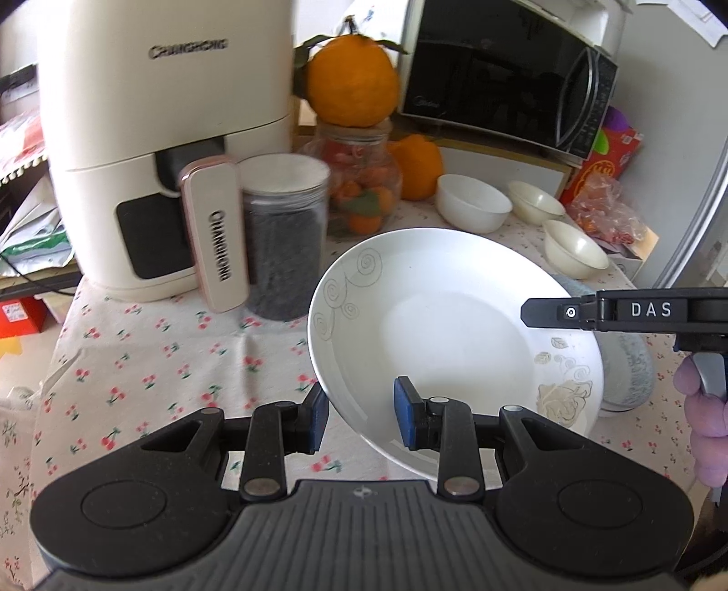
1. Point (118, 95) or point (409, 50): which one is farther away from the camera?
Point (409, 50)
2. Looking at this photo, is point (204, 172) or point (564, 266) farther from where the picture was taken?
Point (564, 266)
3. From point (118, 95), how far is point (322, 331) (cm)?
19.9 cm
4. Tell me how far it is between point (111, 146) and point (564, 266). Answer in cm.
50.7 cm
